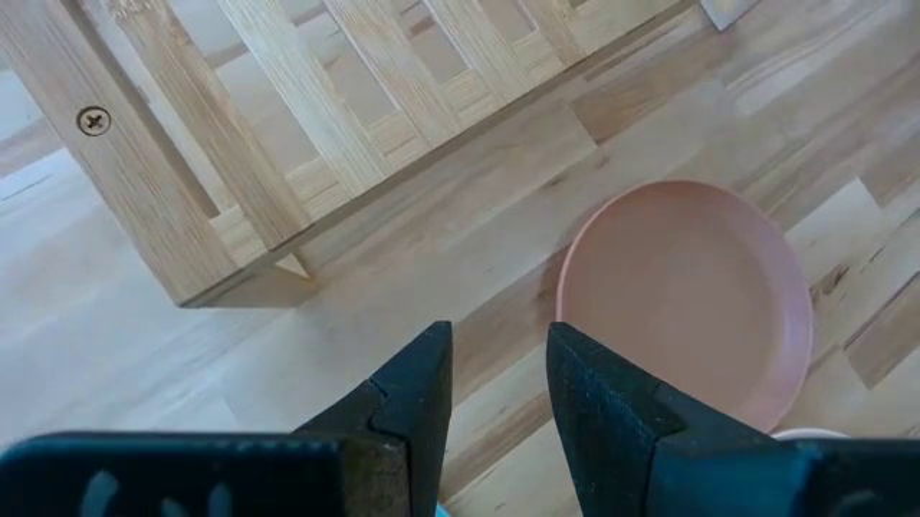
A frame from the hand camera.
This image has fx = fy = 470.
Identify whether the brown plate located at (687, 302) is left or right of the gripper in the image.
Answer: Right for the brown plate located at (687, 302).
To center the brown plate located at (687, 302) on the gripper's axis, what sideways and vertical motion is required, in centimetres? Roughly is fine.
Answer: Move 15 cm to the right and 9 cm down.
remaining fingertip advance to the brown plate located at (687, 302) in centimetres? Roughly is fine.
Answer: That'd be 21 cm.
